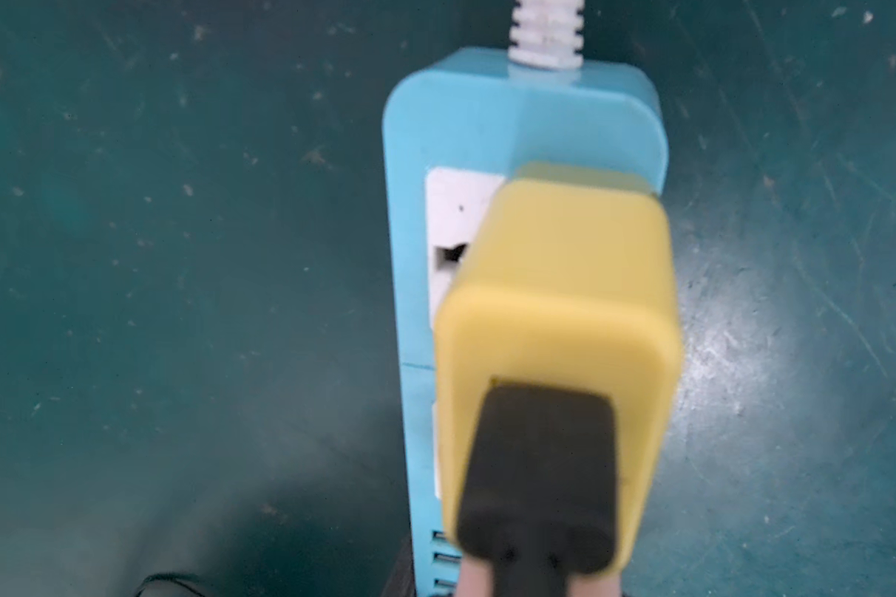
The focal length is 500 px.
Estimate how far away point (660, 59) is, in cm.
11.9
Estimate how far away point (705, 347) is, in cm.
15.1
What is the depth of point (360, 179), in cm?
14.1
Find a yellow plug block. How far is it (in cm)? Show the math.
Position in the image: (560, 280)
Edges: (433, 330), (676, 390)
Span in pixels = √((676 − 433)² + (390 − 330)²) = 250 px
Actual span ≈ 3.3 cm
Distance from the camera = focal length × actual span / span in pixels = 500 × 3.3 / 250 = 6.6 cm
